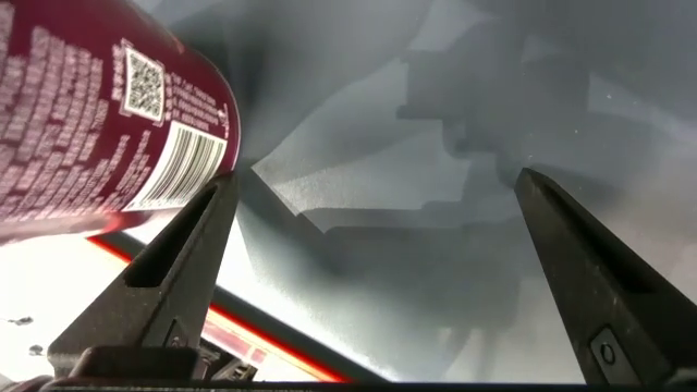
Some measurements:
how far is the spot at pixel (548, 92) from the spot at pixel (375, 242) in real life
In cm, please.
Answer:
8.5 cm
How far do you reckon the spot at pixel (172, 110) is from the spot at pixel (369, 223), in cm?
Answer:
7.4 cm
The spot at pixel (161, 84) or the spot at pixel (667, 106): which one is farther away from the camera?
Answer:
The spot at pixel (667, 106)
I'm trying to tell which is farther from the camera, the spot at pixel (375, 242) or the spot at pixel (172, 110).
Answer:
The spot at pixel (375, 242)
